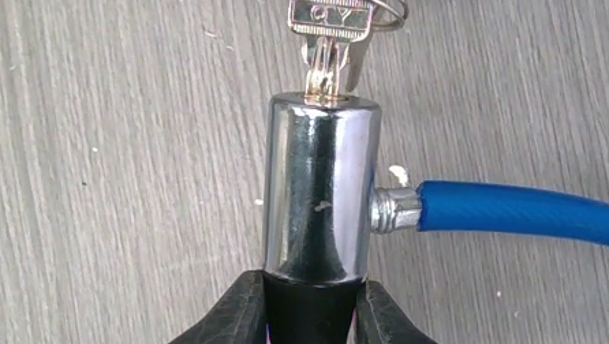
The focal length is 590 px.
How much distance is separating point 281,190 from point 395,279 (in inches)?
5.69

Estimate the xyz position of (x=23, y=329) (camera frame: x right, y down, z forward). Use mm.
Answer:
(-127, 71, 265)

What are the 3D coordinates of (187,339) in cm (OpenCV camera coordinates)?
(-2.0, 2.8, 9.9)

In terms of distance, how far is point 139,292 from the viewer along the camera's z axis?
263 mm

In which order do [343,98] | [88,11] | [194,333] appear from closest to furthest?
[194,333] → [343,98] → [88,11]

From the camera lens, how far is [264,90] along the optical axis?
0.267 meters

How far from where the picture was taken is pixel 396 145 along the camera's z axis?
26.2 centimetres

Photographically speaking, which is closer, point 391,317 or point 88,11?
point 391,317

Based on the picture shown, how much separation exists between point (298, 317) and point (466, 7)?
186mm

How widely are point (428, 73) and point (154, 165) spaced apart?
128 millimetres

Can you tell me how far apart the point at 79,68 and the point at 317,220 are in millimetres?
190

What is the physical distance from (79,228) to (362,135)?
186 millimetres

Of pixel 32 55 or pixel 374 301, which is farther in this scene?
pixel 32 55

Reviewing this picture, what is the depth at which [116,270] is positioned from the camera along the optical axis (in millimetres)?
264

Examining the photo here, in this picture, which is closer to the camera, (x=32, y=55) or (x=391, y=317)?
(x=391, y=317)

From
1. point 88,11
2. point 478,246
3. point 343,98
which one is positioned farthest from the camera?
point 88,11

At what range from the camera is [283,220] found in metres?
0.127

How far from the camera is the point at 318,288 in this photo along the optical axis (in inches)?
5.03

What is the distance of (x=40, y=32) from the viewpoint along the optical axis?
276 mm

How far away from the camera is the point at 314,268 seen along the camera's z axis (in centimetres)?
12.7

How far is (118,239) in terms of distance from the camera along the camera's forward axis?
0.871ft

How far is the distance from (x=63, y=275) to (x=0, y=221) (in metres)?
0.038

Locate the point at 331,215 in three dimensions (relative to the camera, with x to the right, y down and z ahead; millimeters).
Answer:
(6, 9, 124)
